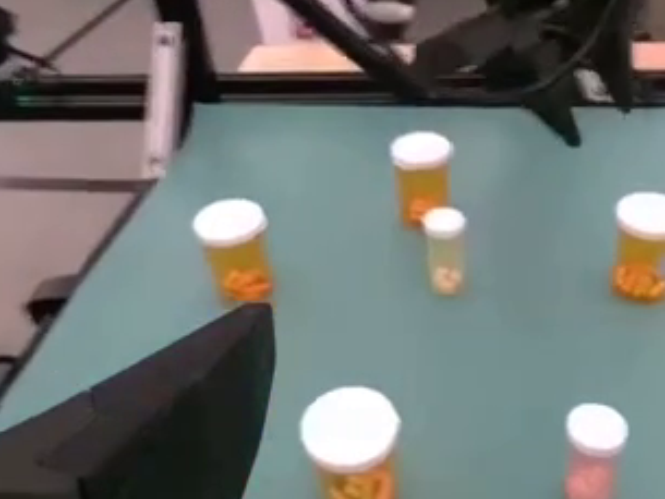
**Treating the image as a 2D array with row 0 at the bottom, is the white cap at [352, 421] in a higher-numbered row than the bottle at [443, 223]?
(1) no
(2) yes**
1

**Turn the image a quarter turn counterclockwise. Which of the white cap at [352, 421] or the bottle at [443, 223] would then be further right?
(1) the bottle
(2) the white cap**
2

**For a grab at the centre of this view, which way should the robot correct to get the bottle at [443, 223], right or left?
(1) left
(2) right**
2

